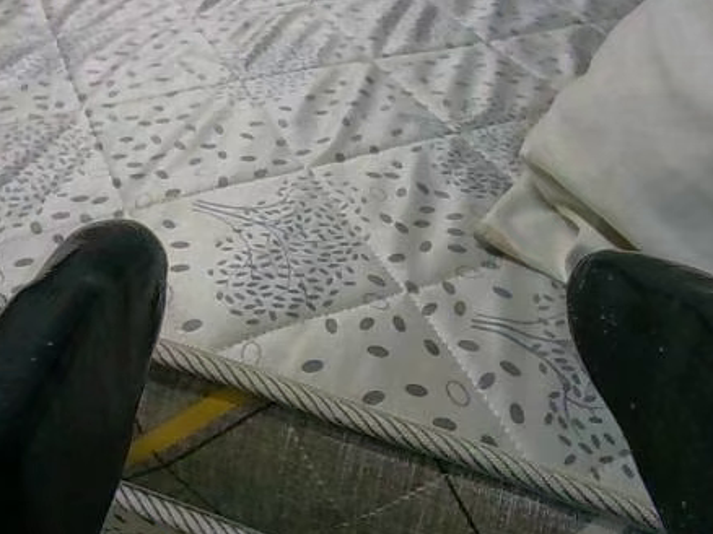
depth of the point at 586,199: 30.2 centimeters
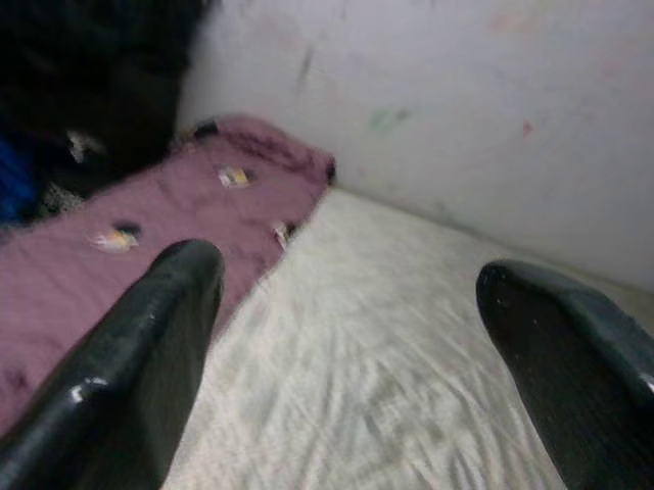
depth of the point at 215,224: 96.4 centimeters
